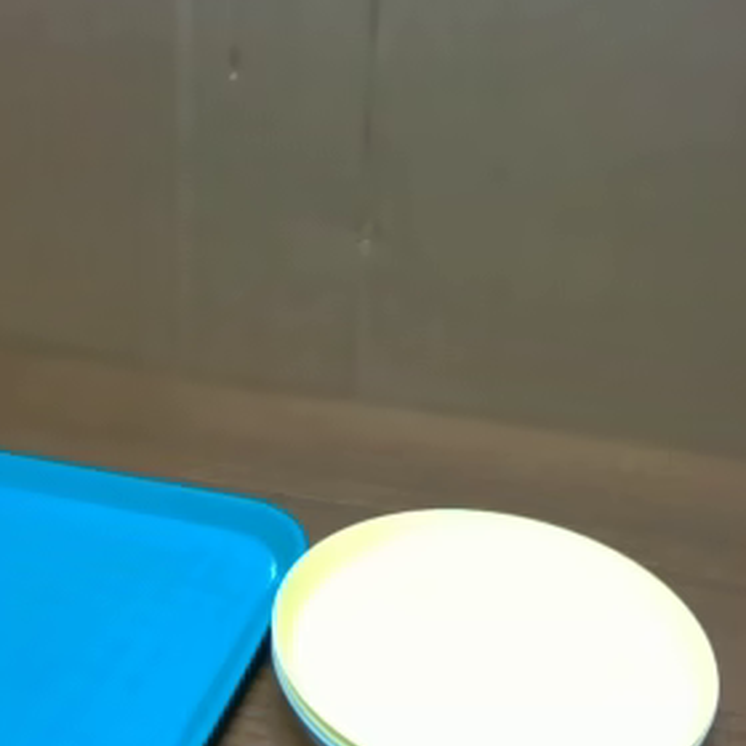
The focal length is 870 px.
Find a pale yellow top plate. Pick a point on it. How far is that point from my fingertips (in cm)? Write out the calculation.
Where the fingertips would meet: at (342, 732), depth ≈ 9.5 cm
Pale yellow top plate: at (499, 656), depth ≈ 38.1 cm
Forward = object depth - fingertip depth = 38.1 - 9.5 = 28.6 cm
Right of the fingertips ≈ 6.9 cm
Down from the fingertips ≈ 7.2 cm
Straight-line distance = √(forward² + right² + down²) = √(28.6² + 6.9² + 7.2²) = 30.3 cm
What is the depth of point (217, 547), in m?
0.462
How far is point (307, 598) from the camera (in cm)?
38.6
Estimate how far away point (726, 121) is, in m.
0.526
